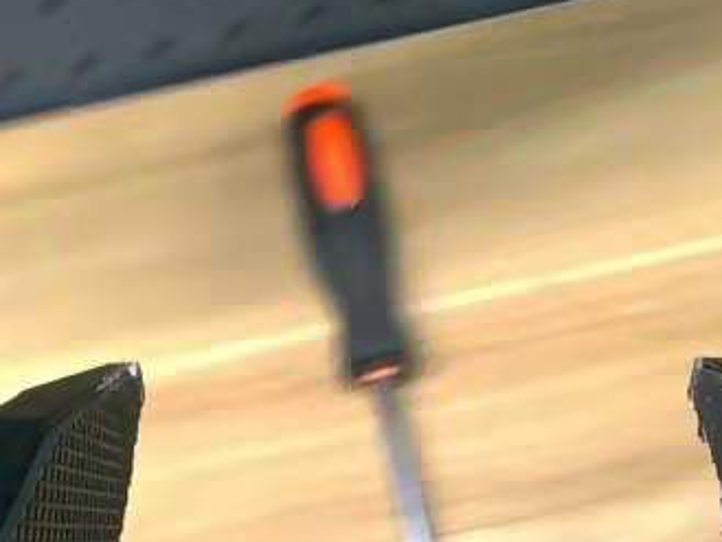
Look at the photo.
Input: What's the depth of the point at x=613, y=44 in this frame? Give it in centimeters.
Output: The point at x=613, y=44 sits about 25.9 cm away.
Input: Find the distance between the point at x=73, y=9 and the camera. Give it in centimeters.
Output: About 25.1 cm from the camera.
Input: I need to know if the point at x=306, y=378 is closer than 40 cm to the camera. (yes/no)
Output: Yes
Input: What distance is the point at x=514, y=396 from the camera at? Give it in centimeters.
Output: That's 21.0 cm.
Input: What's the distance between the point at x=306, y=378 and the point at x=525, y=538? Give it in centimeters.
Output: I get 6.6 cm.
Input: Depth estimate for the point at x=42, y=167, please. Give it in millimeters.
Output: About 268 mm.
